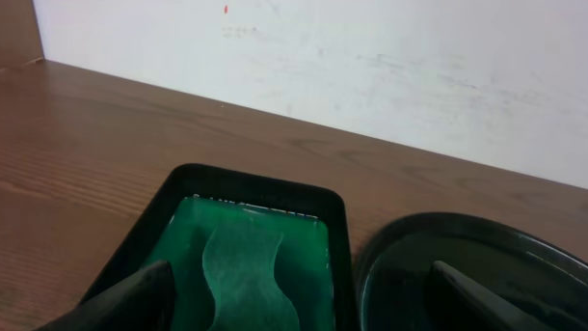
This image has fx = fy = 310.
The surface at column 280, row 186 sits 35.5cm from the camera.
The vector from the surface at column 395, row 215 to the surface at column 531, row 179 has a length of 39.2cm.
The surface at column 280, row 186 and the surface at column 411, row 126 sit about 35.4cm from each other.
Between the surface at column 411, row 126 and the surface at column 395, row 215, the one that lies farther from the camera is the surface at column 411, row 126.
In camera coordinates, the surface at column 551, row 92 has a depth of 53.9cm.
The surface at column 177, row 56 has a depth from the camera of 56.9cm.
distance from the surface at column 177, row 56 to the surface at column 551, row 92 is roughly 67.1cm
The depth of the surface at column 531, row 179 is 60.7cm.
